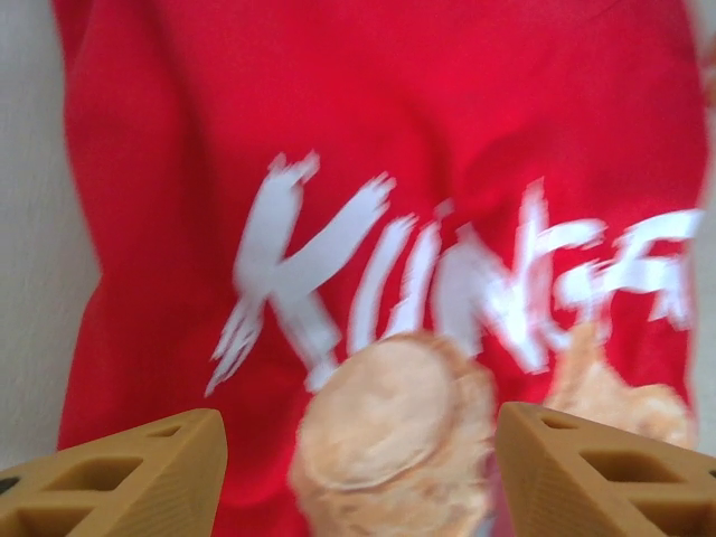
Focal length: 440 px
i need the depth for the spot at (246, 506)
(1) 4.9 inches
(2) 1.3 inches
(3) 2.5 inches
1
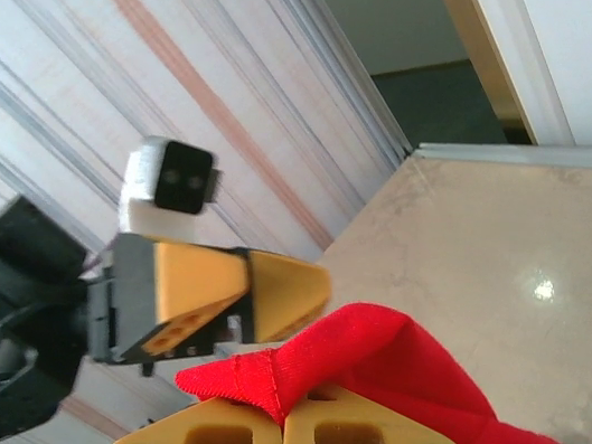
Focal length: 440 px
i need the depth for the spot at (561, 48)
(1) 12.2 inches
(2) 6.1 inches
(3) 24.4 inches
3
